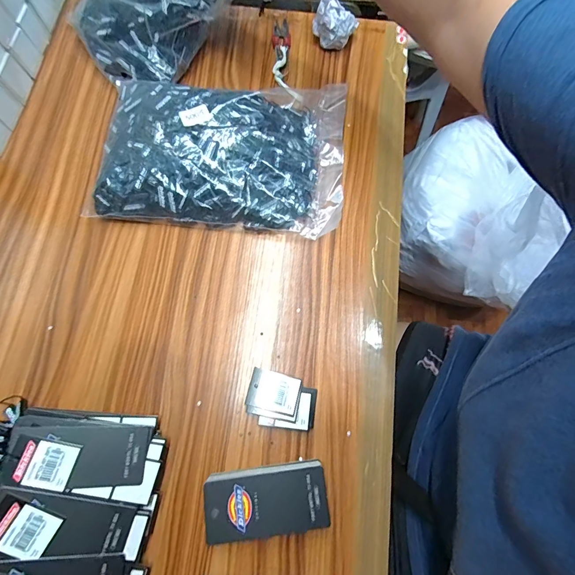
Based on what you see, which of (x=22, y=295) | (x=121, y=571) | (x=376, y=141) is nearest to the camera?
(x=121, y=571)

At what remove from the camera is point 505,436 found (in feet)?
0.72

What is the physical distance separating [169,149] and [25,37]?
0.902 ft

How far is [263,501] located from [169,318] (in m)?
0.20

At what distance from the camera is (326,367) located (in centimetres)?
34.5

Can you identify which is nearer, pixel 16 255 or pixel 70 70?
pixel 16 255

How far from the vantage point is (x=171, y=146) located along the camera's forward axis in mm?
349

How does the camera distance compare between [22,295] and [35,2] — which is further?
[35,2]

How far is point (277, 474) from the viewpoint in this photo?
298 millimetres

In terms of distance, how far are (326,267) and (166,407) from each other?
0.23m

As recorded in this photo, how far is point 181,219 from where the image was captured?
14.70 inches

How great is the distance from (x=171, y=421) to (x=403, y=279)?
0.95 meters

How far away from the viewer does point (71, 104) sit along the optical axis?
427 mm

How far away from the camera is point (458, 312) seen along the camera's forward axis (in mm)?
1258

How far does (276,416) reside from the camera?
1.060 feet

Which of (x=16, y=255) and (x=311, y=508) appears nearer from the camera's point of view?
(x=311, y=508)

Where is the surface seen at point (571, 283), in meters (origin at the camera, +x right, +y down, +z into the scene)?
(0.165, -0.002, 0.189)

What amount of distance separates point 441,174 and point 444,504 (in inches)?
31.26

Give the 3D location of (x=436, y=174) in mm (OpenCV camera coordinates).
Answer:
(405, -308, 885)

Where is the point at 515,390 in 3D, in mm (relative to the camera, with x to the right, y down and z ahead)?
(154, 69, 220)

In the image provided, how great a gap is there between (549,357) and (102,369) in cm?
38.3

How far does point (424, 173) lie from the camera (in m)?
0.89

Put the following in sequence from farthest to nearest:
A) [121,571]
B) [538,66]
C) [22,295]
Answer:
[22,295], [121,571], [538,66]
